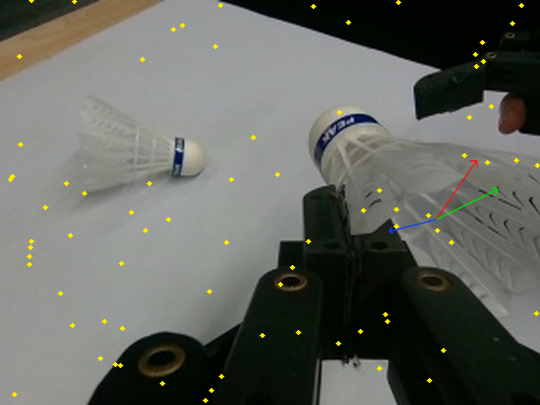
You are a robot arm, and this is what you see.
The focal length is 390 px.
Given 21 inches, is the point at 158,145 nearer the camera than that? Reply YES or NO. YES
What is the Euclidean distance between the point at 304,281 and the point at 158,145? roughly 8.4 inches
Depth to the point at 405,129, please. 13.3 inches, roughly.
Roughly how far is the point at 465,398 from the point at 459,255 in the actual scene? They're about 2.4 inches apart.
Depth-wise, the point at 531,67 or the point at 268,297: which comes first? The point at 268,297 is closer.
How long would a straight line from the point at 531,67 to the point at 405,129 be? It comes to 5.6 inches.
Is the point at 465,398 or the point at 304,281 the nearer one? The point at 465,398, it seems.
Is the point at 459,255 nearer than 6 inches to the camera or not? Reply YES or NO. YES
